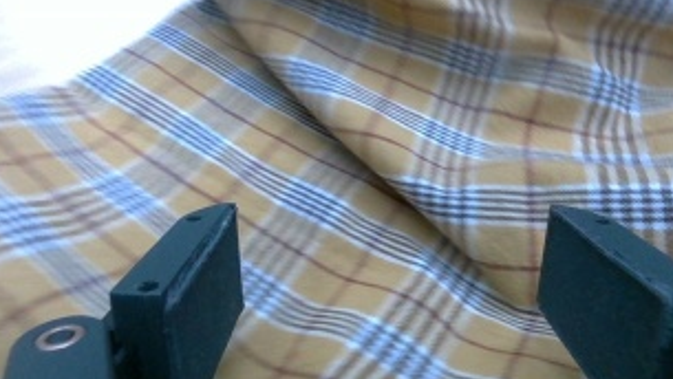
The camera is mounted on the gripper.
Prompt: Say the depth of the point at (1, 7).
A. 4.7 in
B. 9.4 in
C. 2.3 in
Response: B. 9.4 in

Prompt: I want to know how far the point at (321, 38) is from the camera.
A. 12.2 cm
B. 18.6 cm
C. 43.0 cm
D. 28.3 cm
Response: B. 18.6 cm

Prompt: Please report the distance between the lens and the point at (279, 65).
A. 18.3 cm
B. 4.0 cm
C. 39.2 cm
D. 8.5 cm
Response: A. 18.3 cm

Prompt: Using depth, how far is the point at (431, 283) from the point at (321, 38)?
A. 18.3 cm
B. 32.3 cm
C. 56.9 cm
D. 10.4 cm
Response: D. 10.4 cm

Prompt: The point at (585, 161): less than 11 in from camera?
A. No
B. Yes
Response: B. Yes

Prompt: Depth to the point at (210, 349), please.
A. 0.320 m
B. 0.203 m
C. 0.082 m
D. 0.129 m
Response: C. 0.082 m

